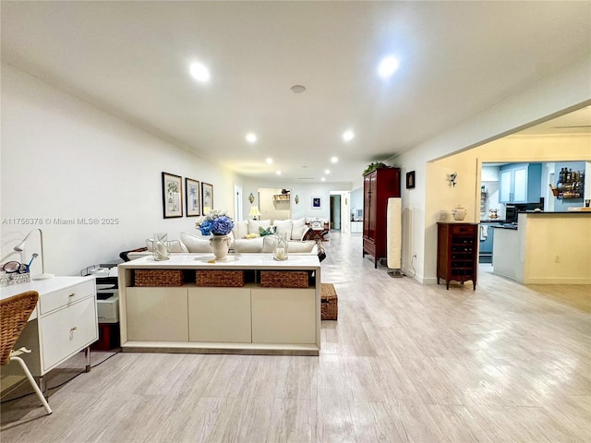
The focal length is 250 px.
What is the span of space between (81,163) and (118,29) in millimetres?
1700

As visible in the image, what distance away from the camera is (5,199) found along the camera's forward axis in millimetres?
1981

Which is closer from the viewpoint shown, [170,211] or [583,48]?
[583,48]

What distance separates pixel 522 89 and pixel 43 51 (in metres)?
3.99

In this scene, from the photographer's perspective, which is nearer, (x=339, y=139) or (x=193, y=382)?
(x=193, y=382)

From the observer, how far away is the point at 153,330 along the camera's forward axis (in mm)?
2365

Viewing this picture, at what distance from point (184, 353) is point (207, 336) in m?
0.24

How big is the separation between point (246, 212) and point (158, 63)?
867cm

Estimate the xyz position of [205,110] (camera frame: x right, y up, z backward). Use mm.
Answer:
(-1066, 1318, -2941)

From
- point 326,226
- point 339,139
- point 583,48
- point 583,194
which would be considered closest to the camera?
point 583,48

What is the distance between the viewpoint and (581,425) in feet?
4.94

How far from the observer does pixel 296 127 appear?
358 cm

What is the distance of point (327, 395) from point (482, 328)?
208cm

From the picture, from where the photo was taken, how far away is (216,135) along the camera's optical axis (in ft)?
13.2

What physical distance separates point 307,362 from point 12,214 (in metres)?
2.73

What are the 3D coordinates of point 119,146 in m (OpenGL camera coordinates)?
(-2.28, 0.97, -3.22)

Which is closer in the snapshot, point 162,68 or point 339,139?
point 162,68

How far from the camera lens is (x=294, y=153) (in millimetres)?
5383

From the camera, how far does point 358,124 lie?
342cm

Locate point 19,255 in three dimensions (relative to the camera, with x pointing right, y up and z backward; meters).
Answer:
(-2.29, -0.28, -2.06)

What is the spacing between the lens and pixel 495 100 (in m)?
2.56

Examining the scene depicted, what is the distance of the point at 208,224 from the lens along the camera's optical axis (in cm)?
240

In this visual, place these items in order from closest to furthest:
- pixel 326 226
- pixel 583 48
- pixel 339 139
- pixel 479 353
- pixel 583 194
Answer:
pixel 583 48
pixel 479 353
pixel 339 139
pixel 583 194
pixel 326 226
